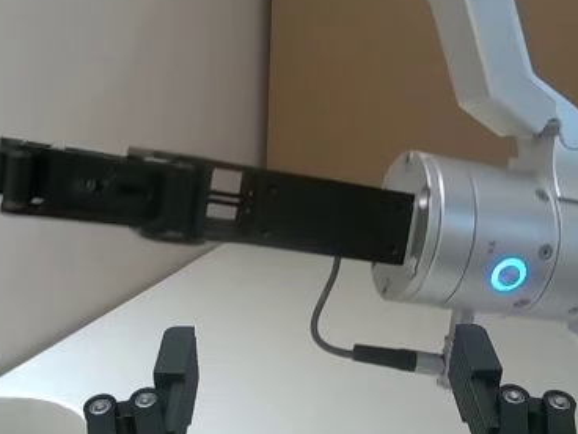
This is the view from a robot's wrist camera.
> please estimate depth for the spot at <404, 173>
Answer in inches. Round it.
Approximately 9 inches.
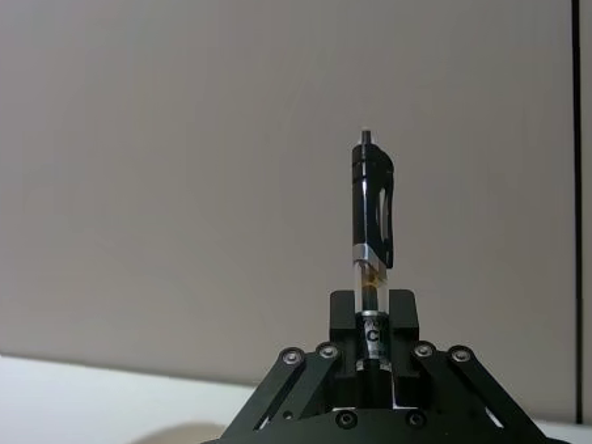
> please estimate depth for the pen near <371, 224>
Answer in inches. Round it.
Approximately 7 inches.
